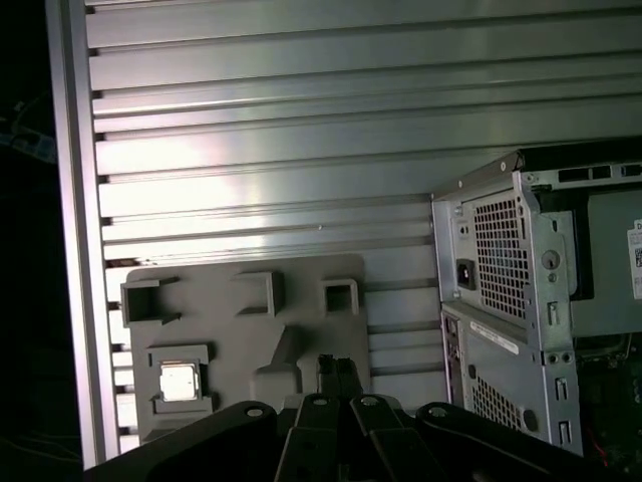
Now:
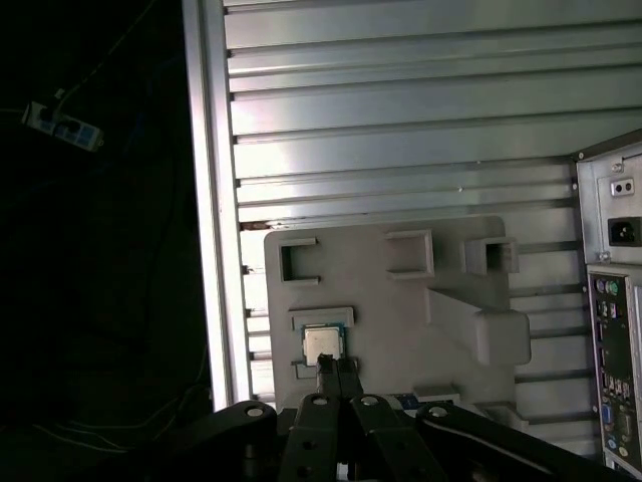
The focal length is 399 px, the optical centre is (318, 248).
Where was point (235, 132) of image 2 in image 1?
[100, 171]
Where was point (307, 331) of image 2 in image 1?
[163, 368]
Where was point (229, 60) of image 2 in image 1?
[94, 101]
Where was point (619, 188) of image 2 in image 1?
[462, 230]
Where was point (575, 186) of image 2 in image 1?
[432, 224]
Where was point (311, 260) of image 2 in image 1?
[172, 297]
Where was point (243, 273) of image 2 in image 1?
[109, 309]
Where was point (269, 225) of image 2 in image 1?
[137, 261]
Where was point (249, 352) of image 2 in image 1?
[115, 386]
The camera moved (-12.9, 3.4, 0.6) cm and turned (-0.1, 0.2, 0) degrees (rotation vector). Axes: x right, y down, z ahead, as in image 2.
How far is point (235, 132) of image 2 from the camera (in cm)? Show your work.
In image 1: (100, 171)
Lens distortion: small
Without the rotation = (100, 171) rotated by (0.1, -0.2, 0) degrees = (98, 170)
Parallax in x = 98 − 235 = -137 px
Pixels from centre = 98 − 318 = -220 px
Depth = (focal length × move right − pixels from centre × move ahead) / parallax = (399 × (-12.9) − (-220) × 0.6) / (-137) = (-5147.1 − (-132)) / (-137) = -5015.1 / (-137) = 36.6 cm
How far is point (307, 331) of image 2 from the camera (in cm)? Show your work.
In image 1: (163, 368)
Lens distortion: small
Without the rotation = (163, 368) rotated by (0.1, -0.2, 0) degrees = (161, 367)
Parallax in x = 161 − 307 = -146 px
Pixels from centre = 161 − 318 = -157 px
Depth = (focal length × move right − pixels from centre × move ahead) / parallax = (399 × (-12.9) − (-157) × 0.6) / (-146) = (-5147.1 − (-94.2)) / (-146) = -5052.9 / (-146) = 34.6 cm
